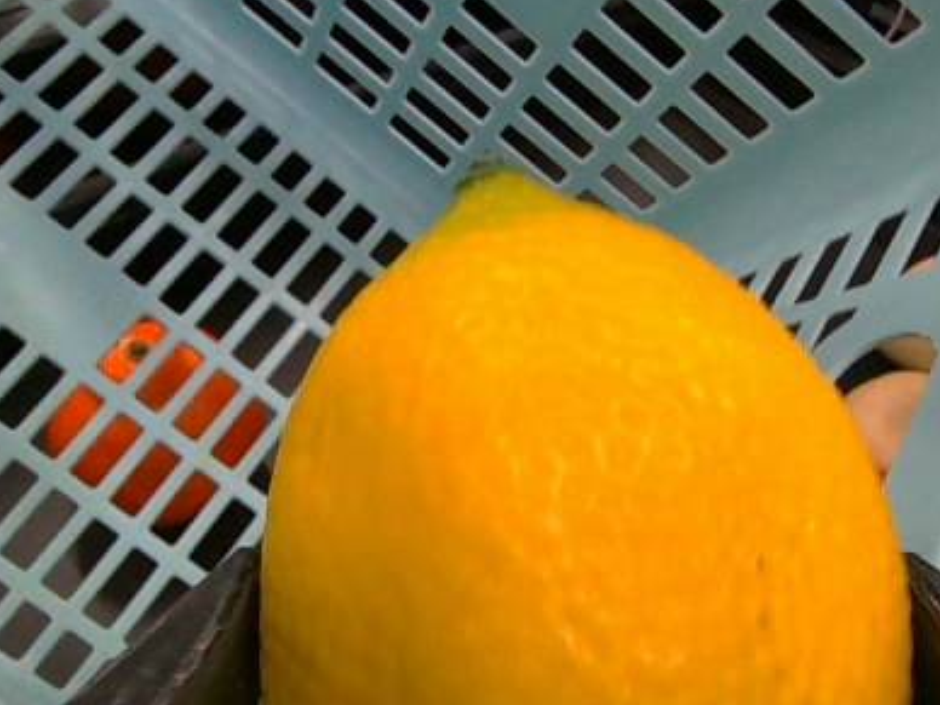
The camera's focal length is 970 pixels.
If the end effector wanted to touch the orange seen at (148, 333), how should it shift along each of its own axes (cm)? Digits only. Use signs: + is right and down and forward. -11.5, 7.2, 19.3
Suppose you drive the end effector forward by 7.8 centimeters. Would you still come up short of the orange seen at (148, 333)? yep
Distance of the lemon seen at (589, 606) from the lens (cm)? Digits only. 7.2
